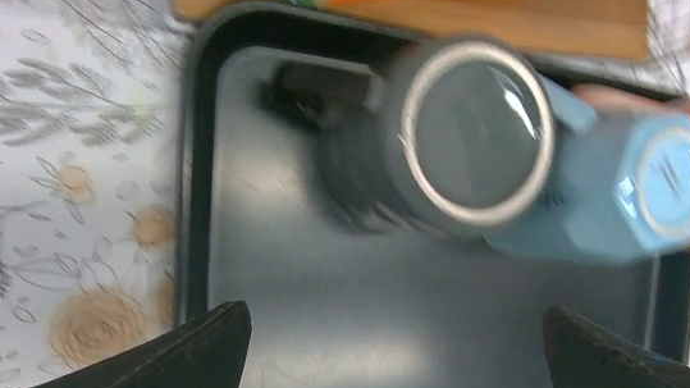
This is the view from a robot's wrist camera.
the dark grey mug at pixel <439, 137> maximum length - 4.5 inches
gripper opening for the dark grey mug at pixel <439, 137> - 2.9 inches
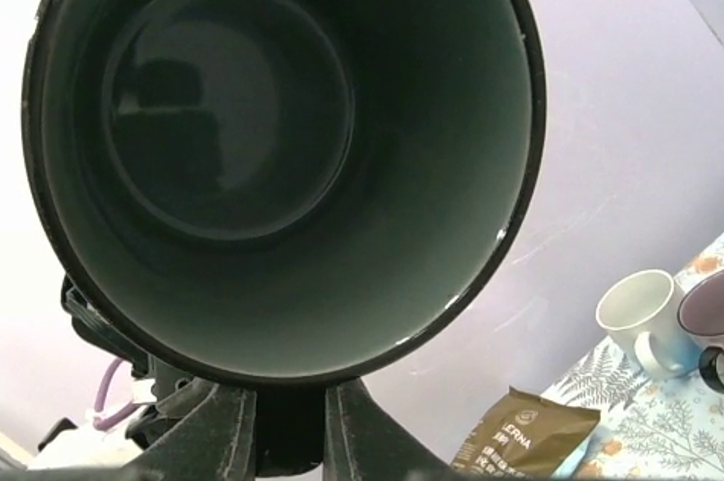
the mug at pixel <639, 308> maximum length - 4.7 inches
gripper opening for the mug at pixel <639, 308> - 2.8 inches
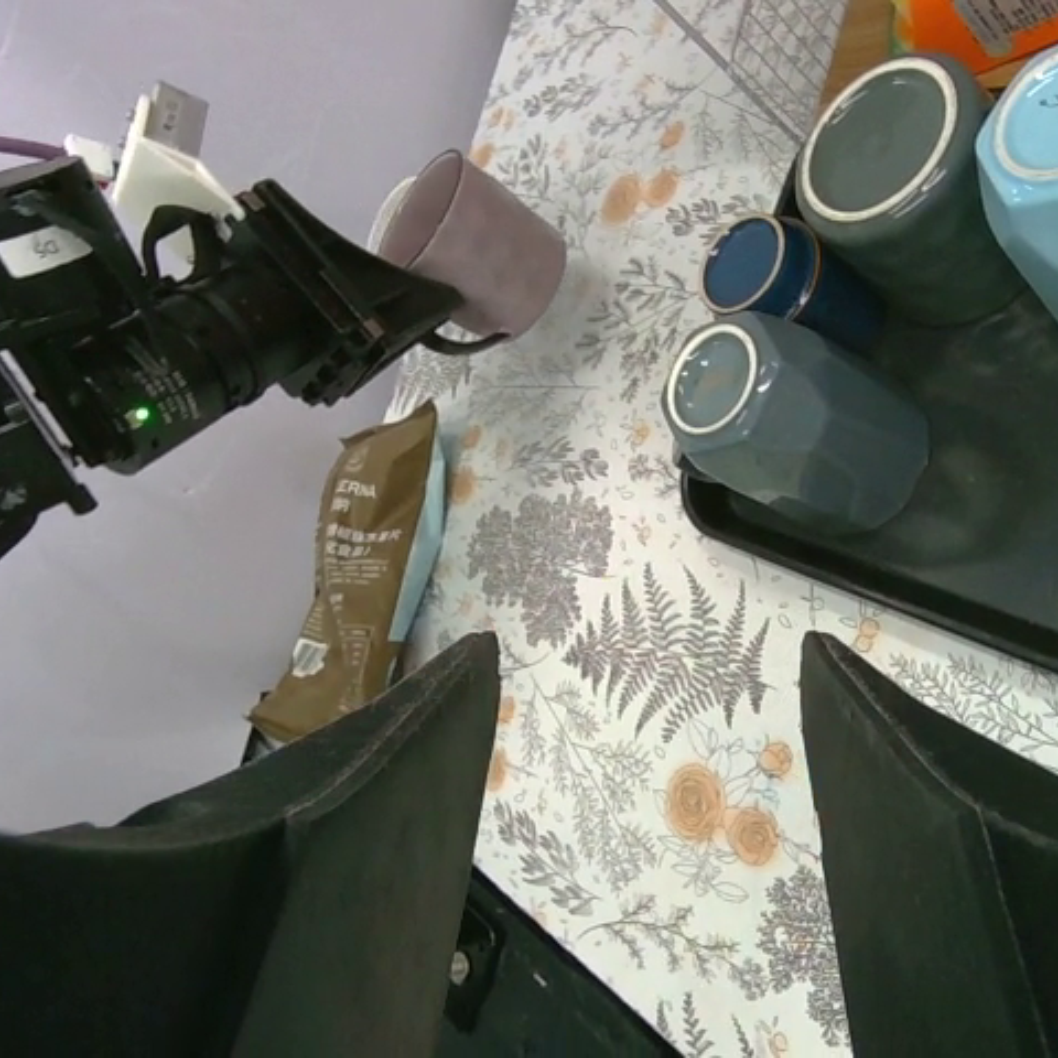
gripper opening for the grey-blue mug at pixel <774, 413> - 2.8 inches
